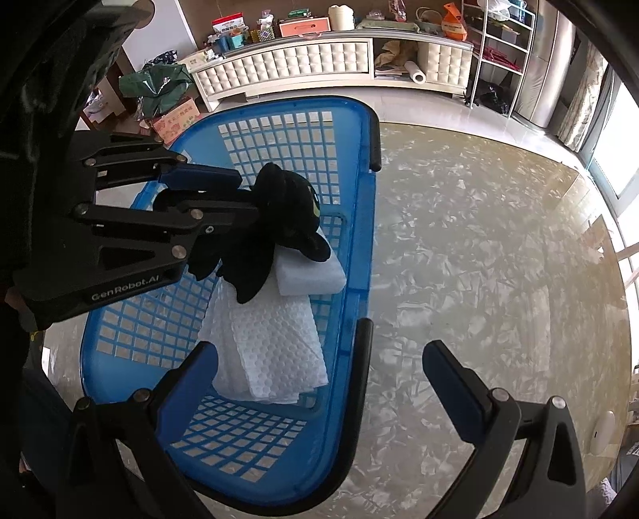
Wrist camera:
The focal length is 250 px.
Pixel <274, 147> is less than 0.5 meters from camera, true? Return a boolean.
True
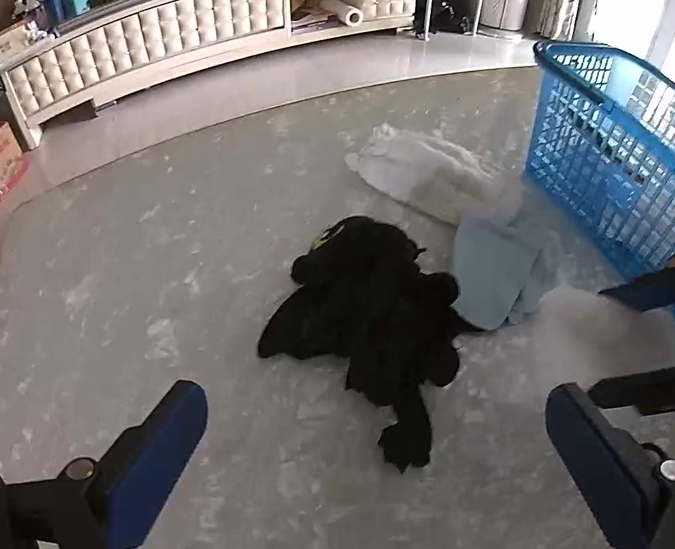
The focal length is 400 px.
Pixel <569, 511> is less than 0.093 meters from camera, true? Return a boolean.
False
